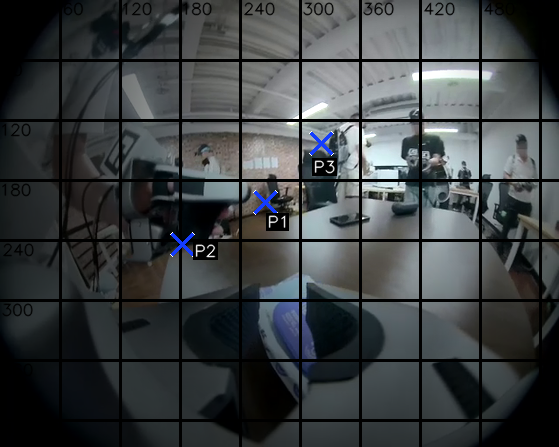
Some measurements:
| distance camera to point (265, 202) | 409 centimeters |
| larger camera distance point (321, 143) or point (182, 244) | point (321, 143) |
